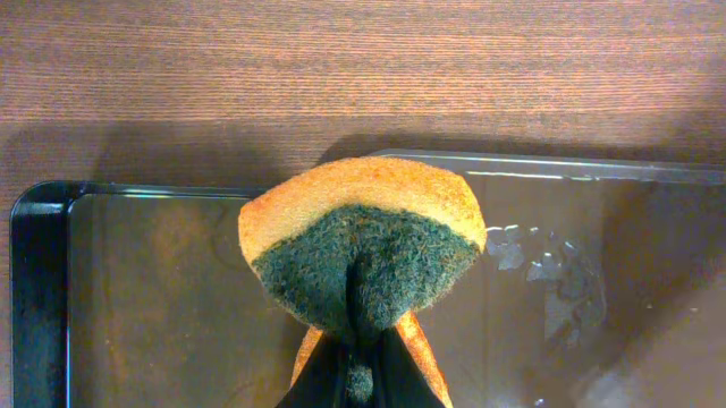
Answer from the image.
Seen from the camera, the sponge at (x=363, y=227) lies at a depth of 7.2 cm.
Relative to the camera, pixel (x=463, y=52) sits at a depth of 28.3 cm.
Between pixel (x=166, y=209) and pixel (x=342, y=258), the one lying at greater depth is pixel (x=166, y=209).
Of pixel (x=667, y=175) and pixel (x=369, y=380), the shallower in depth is pixel (x=369, y=380).
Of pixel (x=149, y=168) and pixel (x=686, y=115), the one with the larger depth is pixel (x=686, y=115).
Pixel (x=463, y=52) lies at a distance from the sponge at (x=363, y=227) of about 25.6 cm.
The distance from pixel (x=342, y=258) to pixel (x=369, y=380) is 2.2 cm.
